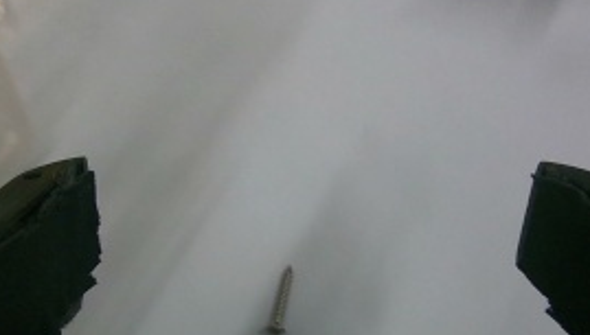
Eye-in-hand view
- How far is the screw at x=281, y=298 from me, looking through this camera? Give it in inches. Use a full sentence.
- The camera is separated from the screw at x=281, y=298 by 6.7 in.
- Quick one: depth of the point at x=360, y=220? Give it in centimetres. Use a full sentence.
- Seen from the camera, the point at x=360, y=220 lies at a depth of 19.3 cm.
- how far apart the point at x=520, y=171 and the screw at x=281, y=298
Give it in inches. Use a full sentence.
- Between the point at x=520, y=171 and the screw at x=281, y=298, the distance is 4.9 in.
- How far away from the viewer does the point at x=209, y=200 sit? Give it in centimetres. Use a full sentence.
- The camera sees the point at x=209, y=200 at a depth of 18.4 cm.
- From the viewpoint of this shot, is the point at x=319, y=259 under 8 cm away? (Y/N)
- N.
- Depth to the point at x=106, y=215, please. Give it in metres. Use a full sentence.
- The distance from the camera to the point at x=106, y=215 is 0.173 m.
